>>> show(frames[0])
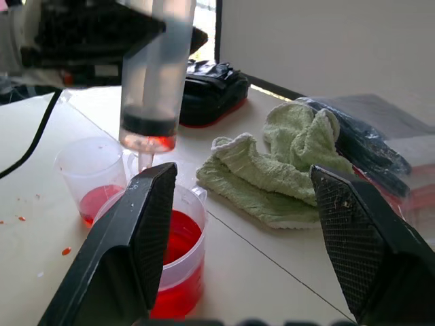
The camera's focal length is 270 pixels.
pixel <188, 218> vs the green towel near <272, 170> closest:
pixel <188, 218>
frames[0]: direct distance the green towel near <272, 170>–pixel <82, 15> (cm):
28
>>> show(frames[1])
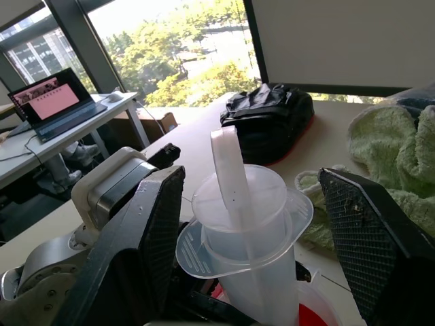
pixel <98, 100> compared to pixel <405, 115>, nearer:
pixel <405, 115>
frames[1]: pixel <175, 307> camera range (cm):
15
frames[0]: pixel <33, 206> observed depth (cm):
38
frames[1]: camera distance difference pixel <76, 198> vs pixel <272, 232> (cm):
4
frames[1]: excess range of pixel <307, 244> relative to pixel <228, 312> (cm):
20
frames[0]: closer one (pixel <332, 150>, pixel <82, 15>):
pixel <82, 15>
